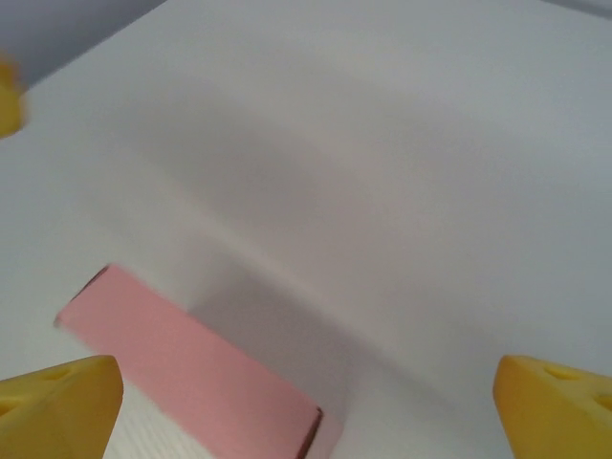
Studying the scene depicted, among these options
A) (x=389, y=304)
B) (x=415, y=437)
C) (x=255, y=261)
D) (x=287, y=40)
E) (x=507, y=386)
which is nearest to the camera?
(x=507, y=386)

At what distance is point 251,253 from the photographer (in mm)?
320

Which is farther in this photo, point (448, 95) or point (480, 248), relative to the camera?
point (448, 95)

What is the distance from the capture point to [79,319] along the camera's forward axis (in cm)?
19.4

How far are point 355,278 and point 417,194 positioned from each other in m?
0.094

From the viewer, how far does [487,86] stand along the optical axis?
0.371m

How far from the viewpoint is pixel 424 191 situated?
12.67 inches

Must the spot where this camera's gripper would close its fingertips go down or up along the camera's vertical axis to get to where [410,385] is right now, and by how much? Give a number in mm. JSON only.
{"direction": "down", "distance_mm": 69}

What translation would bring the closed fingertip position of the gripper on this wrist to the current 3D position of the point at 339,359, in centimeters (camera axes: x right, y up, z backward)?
(2.2, -5.7, -17.1)

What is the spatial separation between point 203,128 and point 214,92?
0.058 m

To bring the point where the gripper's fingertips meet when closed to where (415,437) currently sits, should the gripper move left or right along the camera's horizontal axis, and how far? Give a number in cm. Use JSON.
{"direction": "right", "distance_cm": 6.7}

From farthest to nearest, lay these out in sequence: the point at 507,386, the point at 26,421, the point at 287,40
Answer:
the point at 287,40, the point at 507,386, the point at 26,421

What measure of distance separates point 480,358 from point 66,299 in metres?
0.340

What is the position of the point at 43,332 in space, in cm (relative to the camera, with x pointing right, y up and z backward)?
(-22.6, -8.8, -31.6)

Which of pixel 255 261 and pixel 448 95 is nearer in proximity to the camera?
pixel 255 261

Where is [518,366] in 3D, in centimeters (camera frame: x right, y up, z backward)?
(4.9, -3.2, -8.5)

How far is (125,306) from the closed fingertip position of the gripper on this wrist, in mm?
140

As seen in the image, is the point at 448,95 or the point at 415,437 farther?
the point at 448,95

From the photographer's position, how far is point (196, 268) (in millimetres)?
322

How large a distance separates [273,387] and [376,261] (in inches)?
6.15

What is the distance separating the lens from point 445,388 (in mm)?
244

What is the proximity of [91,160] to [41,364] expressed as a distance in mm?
221

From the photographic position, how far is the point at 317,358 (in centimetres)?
26.8

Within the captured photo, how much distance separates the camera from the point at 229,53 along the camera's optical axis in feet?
1.550

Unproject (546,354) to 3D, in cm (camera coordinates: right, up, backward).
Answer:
(15.7, -8.3, -24.4)

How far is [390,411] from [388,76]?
1.069 ft

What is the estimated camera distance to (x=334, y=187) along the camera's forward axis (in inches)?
13.36
